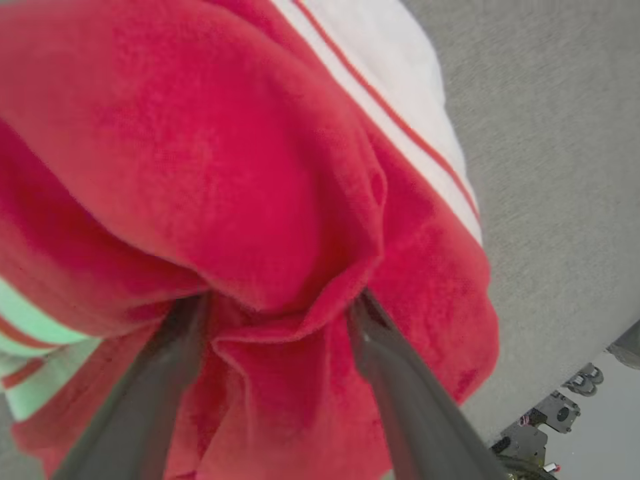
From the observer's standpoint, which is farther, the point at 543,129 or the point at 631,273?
the point at 631,273

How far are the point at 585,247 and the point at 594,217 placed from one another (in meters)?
0.016

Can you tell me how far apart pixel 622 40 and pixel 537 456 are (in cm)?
65.5

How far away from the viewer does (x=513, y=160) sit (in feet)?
0.516

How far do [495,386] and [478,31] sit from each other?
0.586 feet

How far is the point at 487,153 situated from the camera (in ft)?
0.495

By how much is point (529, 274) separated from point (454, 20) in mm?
126

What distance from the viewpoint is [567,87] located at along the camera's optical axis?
0.159 meters

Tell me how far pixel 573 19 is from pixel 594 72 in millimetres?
27

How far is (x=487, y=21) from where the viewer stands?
140mm

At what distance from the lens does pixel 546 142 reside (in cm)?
16.1

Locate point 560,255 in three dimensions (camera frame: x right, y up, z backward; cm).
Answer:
(12.5, -0.8, -18.3)

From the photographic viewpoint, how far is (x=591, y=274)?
0.648 ft

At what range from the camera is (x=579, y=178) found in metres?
0.174

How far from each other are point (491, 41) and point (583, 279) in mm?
140

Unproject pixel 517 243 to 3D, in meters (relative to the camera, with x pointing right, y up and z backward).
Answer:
(0.096, -0.001, -0.169)

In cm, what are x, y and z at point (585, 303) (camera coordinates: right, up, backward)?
(15.4, -3.7, -20.4)

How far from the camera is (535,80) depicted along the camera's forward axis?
0.152 m

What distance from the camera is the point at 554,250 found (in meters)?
0.180

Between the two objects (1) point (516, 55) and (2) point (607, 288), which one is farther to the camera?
(2) point (607, 288)
